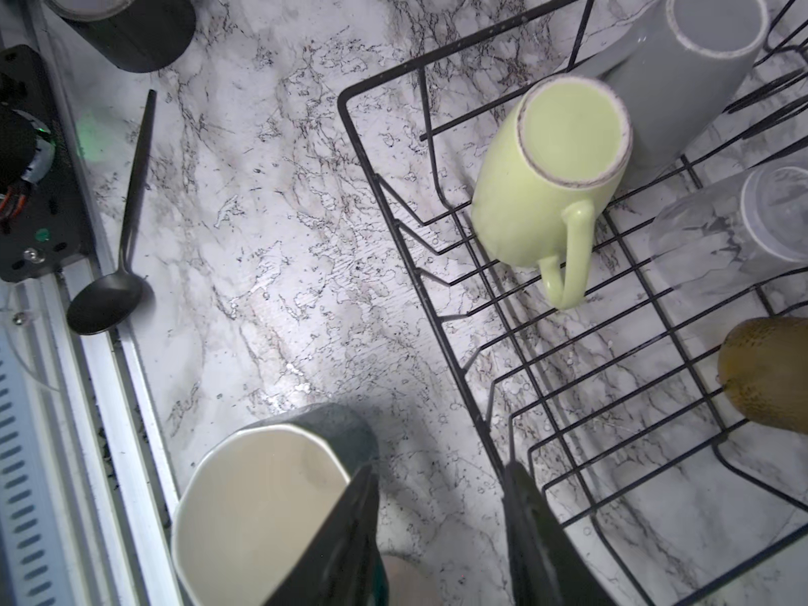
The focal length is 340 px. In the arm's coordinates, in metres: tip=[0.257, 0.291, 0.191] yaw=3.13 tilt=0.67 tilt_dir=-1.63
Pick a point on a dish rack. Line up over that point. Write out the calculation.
Dish rack: at (545, 413)
Where the gripper would land: (433, 410)
Gap right in the picture ≈ 0.089 m
Gap up in the picture ≈ -0.002 m
Picture right, in the arm's axes = (cos(yaw), sin(yaw)) = (cos(3.13), sin(3.13)) = (-1.000, 0.012)
Picture up, in the arm's axes = (-sin(yaw), cos(yaw)) = (-0.012, -1.000)
Move = gap right × picture right + gap up × picture up = 0.089 × (-1.000, 0.012) + (-0.002) × (-0.012, -1.000) = (-0.089, 0.003) m
Goal = tip + move = (0.257, 0.291) + (-0.089, 0.003) = (0.168, 0.294) m
Length of the move = √((-0.089)² + 0.003²) = 0.089 m
Lined up before the move (within 0.02 m)? 0.089 ≥ 0.02, so no
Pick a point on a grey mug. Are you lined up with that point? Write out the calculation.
Grey mug: at (676, 66)
Where the gripper would land: (433, 410)
Gap right in the picture ≈ 0.127 m
Gap up in the picture ≈ 0.178 m
Picture right, in the arm's axes = (cos(yaw), sin(yaw)) = (cos(3.13), sin(3.13)) = (-1.000, 0.012)
Picture up, in the arm's axes = (-sin(yaw), cos(yaw)) = (-0.012, -1.000)
Move = gap right × picture right + gap up × picture up = 0.127 × (-1.000, 0.012) + 0.178 × (-0.012, -1.000) = (-0.129, -0.176) m
Goal = tip + move = (0.257, 0.291) + (-0.129, -0.176) = (0.128, 0.115) m
Length of the move = √((-0.129)² + (-0.176)²) = 0.218 m
Lined up (within 0.02 m)? 0.218 ≥ 0.02, so no
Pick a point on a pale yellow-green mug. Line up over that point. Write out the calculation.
Pale yellow-green mug: at (558, 154)
Where the gripper would land: (433, 410)
Gap right in the picture ≈ 0.059 m
Gap up in the picture ≈ 0.126 m
Picture right, in the arm's axes = (cos(yaw), sin(yaw)) = (cos(3.13), sin(3.13)) = (-1.000, 0.012)
Picture up, in the arm's axes = (-sin(yaw), cos(yaw)) = (-0.012, -1.000)
Move = gap right × picture right + gap up × picture up = 0.059 × (-1.000, 0.012) + 0.126 × (-0.012, -1.000) = (-0.061, -0.125) m
Goal = tip + move = (0.257, 0.291) + (-0.061, -0.125) = (0.196, 0.166) m
Length of the move = √((-0.061)² + (-0.125)²) = 0.139 m
Lined up before the move (within 0.02 m)? 0.139 ≥ 0.02, so no
